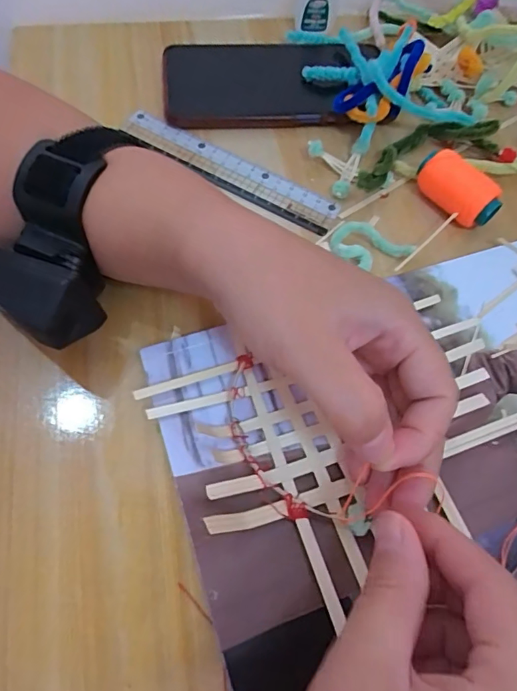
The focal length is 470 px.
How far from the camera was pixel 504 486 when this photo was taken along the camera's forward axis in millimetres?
230

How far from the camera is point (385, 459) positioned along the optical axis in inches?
6.94

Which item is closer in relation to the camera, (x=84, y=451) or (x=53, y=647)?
(x=53, y=647)

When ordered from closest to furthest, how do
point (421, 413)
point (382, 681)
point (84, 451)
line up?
1. point (382, 681)
2. point (421, 413)
3. point (84, 451)

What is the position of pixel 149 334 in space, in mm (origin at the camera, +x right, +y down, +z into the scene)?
(-60, -6, 263)

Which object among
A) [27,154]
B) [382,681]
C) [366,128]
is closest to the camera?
[382,681]

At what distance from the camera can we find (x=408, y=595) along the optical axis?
0.152 metres

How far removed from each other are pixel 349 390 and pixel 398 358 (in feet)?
0.123

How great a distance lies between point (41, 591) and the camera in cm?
21.3

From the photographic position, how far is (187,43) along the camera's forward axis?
1.167 ft

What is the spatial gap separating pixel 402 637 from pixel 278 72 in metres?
0.364

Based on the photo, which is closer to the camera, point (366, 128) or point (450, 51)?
point (366, 128)

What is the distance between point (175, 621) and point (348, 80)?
0.348 meters

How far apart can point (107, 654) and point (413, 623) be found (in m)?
0.132

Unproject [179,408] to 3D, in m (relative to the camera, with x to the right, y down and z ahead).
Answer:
(-0.039, 0.031, 0.236)

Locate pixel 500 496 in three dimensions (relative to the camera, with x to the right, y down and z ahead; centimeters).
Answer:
(11.7, 7.3, 22.8)

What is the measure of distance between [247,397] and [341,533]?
78 millimetres

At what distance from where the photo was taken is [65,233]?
0.223 m

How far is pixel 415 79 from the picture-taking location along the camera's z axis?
0.335 meters

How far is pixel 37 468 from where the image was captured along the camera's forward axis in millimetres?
232

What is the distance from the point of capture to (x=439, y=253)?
29.2 cm

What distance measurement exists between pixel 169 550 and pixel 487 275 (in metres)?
0.233

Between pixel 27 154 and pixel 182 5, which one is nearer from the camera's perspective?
pixel 27 154
